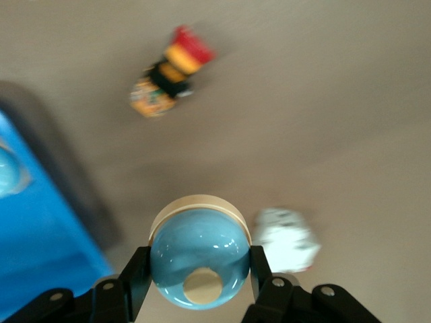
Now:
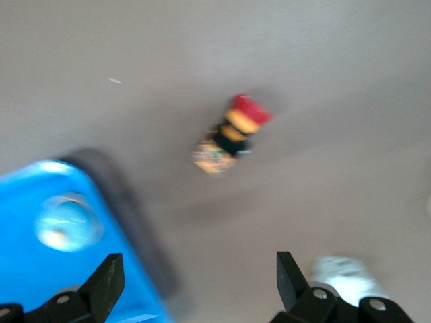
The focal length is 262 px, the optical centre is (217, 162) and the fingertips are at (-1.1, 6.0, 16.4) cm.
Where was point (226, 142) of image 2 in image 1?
[164, 82]
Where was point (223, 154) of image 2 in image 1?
[159, 94]
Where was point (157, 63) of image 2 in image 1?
out of view
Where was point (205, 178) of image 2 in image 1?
[142, 122]
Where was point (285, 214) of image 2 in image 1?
[230, 164]
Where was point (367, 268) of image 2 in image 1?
[305, 219]
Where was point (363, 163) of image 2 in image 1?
[310, 116]
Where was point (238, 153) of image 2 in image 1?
[178, 96]
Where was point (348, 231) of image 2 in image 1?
[291, 184]
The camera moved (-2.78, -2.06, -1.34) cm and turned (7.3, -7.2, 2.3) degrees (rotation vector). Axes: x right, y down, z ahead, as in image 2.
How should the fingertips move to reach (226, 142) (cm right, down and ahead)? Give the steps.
Match in image 1: (164, 82)
Lens distortion: small
With the camera's turn undone = (164, 82) rotated by (-7.3, 7.2, -2.3) degrees = (196, 120)
Disparity in x = 196 − 226 = -30 px
Pixels from centre = 196 − 217 = -21 px
Depth = (focal length × move right − pixels from centre × move ahead) / disparity = (262 × (-2.78) − (-21) × (-1.34)) / (-30) = (-728.36 − 28.14) / (-30) = -756.5 / (-30) = 25.2 cm
Right of the camera = (x − centre x) × depth / focal length = (226 − 217) × 25.2 / 262 = 0.9 cm
Down from the camera = (y − centre y) × depth / focal length = (142 − 162) × 25.2 / 262 = -1.9 cm
Offset = (right, down, depth) − fingertips = (0.9, -1.9, 25.2) − (-1.1, 6.0, 16.4) = (2.0, -7.9, 8.8) cm
Is that point where the fingertips would close? no
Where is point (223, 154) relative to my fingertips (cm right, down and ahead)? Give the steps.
Match in image 1: (159, 94)
Lens distortion: small
With the camera's turn undone = (159, 94) rotated by (-7.3, 7.2, -2.3) degrees = (192, 131)
Disparity in x = 192 − 223 = -31 px
Pixels from centre = 192 − 217 = -25 px
Depth = (focal length × move right − pixels from centre × move ahead) / disparity = (262 × (-2.78) − (-25) × (-1.34)) / (-31) = (-728.36 − 33.5) / (-31) = -761.86 / (-31) = 24.6 cm
Right of the camera = (x − centre x) × depth / focal length = (223 − 217) × 24.6 / 262 = 0.6 cm
Down from the camera = (y − centre y) × depth / focal length = (154 − 162) × 24.6 / 262 = -0.8 cm
Offset = (right, down, depth) − fingertips = (0.6, -0.8, 24.6) − (-1.1, 6.0, 16.4) = (1.7, -6.8, 8.2) cm
Is that point where the fingertips would close? no
